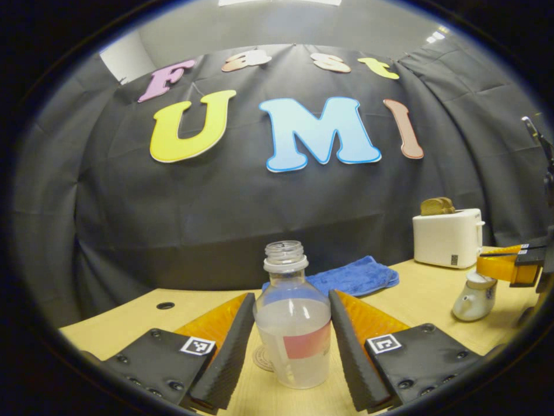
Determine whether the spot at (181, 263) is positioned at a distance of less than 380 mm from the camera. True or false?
false
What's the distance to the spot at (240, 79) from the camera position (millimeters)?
approximately 562 mm
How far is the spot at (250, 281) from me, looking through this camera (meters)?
approximately 0.500 m
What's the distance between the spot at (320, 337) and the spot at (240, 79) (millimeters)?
approximately 843 mm
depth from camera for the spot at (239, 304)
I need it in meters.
approximately 0.115 m
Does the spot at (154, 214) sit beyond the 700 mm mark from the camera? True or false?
false
